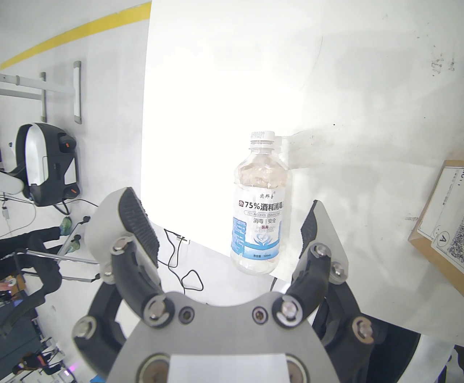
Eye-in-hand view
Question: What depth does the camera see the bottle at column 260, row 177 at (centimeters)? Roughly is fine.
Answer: Around 20 cm

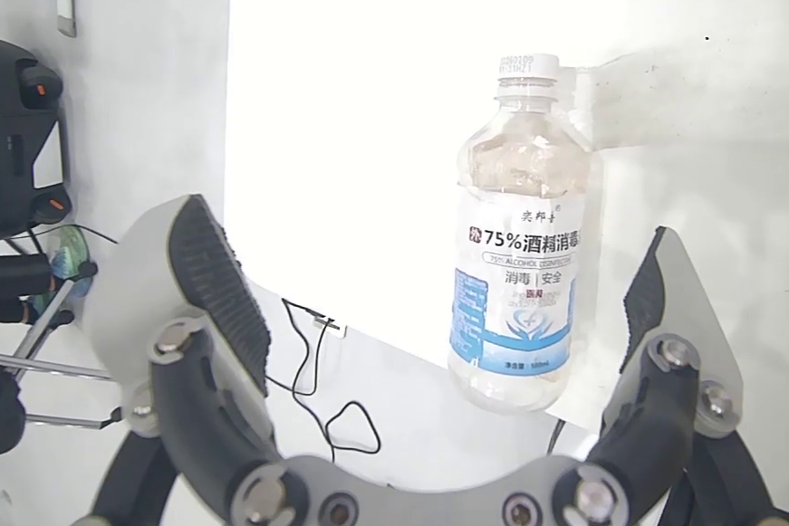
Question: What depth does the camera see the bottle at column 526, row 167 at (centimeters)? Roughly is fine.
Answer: Around 20 cm

